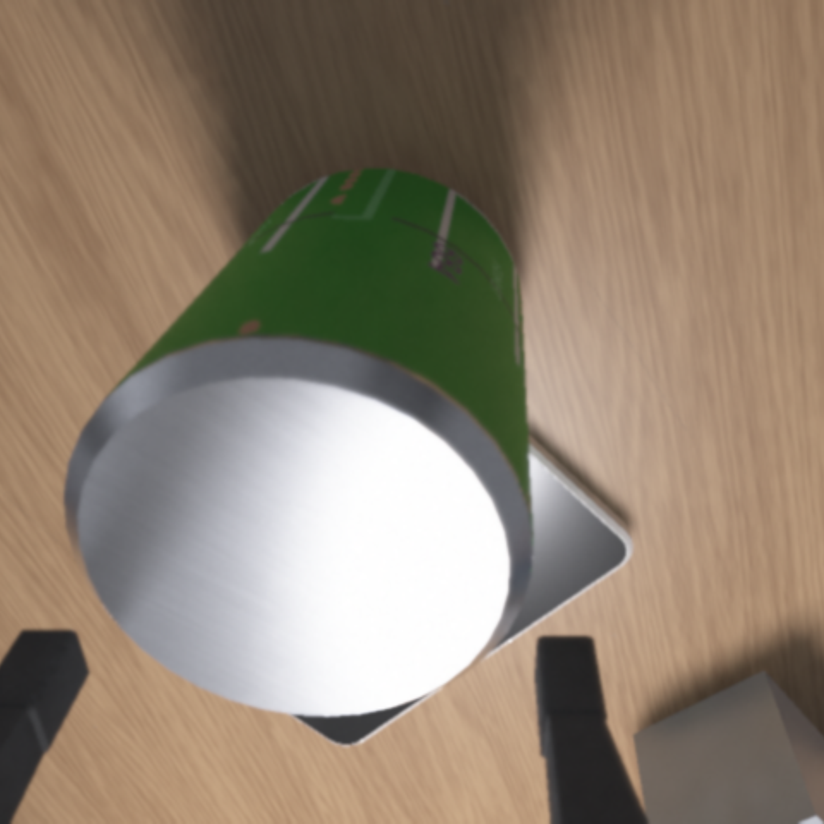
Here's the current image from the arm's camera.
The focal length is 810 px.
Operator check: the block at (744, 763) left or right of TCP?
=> Should be right.
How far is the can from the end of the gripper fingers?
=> It measures 1.5 inches.
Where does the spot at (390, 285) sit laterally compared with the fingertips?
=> 0.5 inches right.
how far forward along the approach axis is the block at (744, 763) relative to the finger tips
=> Something like 3.0 inches.
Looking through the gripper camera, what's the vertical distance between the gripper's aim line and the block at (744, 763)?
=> I'd say 5.1 inches down.
